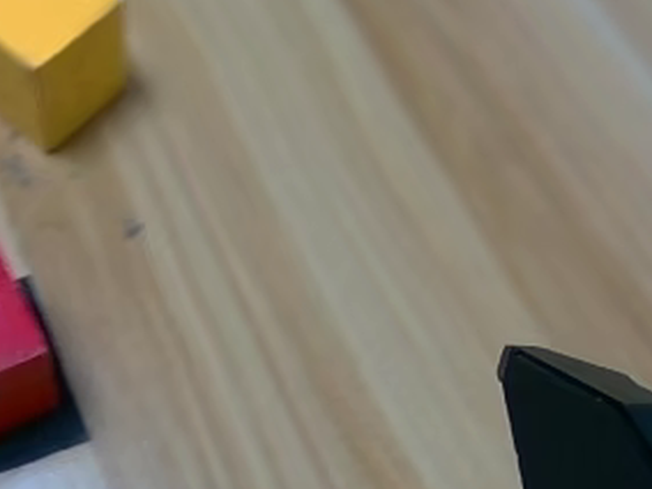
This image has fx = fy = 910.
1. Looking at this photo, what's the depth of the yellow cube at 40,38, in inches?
I'd say 10.4 in.
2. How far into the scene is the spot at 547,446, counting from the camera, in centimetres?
Roughly 12.0 cm.
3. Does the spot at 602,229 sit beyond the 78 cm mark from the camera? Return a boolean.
false
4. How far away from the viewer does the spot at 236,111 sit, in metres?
Its depth is about 0.314 m.
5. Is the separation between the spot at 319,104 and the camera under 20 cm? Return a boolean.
false
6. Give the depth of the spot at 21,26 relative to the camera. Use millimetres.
Approximately 265 mm.
